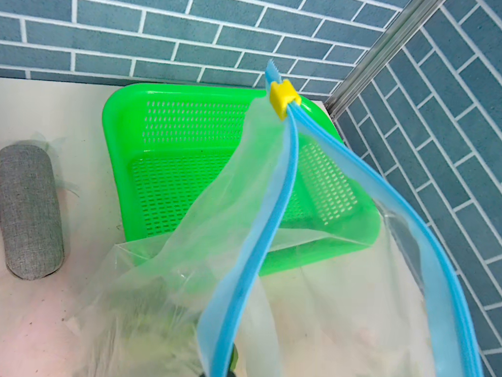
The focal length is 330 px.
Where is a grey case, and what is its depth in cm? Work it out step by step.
Location: (31, 223)
Edge pixels: (20, 144), (38, 278)
Size in pixels = √((38 - 20)² + (278 - 144)²) = 135 px
Actual size ≈ 15.8 cm
Distance from the camera = focal length × actual size / size in pixels = 330 × 15.8 / 135 = 38.6 cm
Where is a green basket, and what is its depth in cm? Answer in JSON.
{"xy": [174, 128], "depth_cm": 49.2}
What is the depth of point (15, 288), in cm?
35.3
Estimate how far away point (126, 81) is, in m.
0.563
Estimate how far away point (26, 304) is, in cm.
35.1
